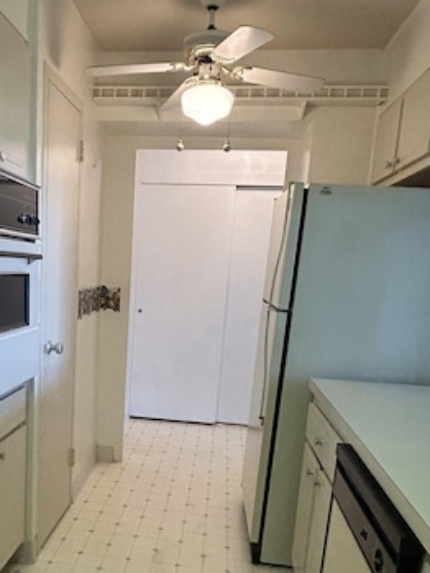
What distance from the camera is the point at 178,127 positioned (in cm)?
371

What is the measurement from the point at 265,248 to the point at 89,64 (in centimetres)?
216

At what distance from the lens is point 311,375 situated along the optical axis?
8.63ft

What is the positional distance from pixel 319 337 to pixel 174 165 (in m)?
2.65

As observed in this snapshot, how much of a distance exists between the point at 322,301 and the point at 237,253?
2.36 meters

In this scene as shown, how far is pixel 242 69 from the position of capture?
269 cm

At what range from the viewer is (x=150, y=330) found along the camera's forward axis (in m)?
5.01

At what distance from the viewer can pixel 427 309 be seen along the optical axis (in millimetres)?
2638

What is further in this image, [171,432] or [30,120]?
[171,432]

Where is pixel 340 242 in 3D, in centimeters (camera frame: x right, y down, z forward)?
(50, -15, 262)

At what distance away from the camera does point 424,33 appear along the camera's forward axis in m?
2.86

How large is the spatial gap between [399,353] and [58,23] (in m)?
2.09

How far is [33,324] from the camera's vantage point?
2.32 meters

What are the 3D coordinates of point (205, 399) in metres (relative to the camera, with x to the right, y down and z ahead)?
(-0.10, 1.04, 5.02)

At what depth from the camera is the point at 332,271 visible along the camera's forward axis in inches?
103

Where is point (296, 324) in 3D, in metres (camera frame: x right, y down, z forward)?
(0.34, 0.20, 2.63)

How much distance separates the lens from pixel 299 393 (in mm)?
2627

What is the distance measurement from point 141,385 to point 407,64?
312 centimetres

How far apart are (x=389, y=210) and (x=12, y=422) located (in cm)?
179
